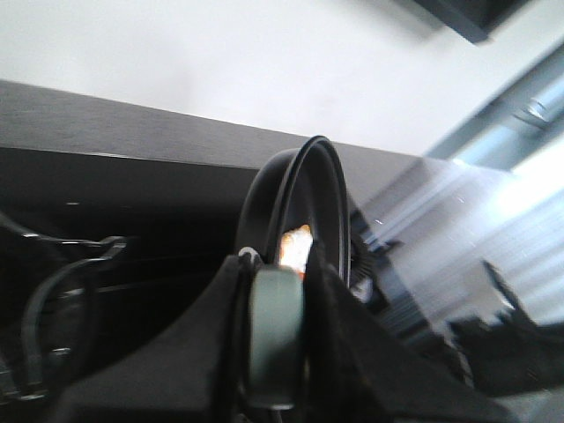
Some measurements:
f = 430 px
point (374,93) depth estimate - 81.2 centimeters.
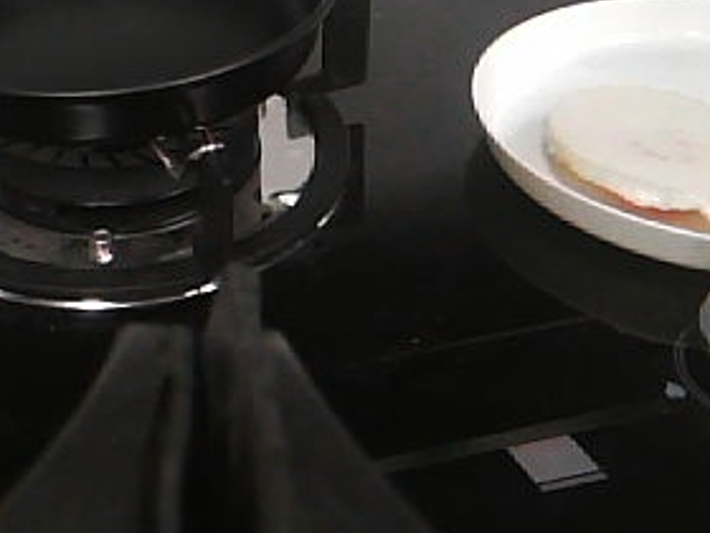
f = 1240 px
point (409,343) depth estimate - 40.5 centimeters.
